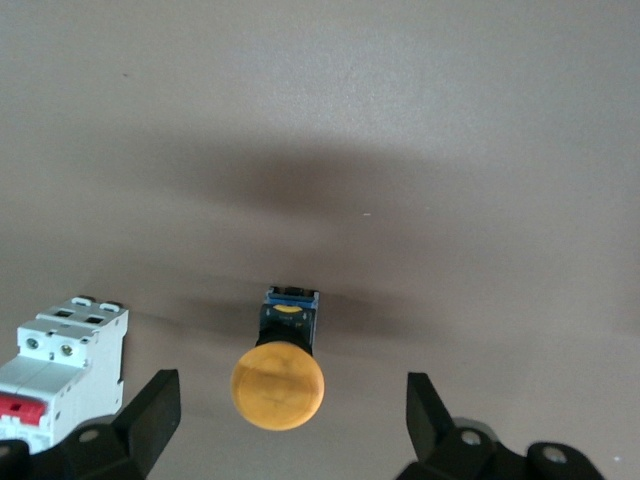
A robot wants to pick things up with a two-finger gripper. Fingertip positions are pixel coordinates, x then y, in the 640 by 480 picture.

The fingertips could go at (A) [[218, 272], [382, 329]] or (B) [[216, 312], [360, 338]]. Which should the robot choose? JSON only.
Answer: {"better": "B", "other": "slips"}

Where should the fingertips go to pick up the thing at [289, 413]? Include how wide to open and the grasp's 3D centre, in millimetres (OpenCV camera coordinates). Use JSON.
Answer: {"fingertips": [[222, 339], [346, 366]], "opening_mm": 60, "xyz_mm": [-18, 53, 183]}

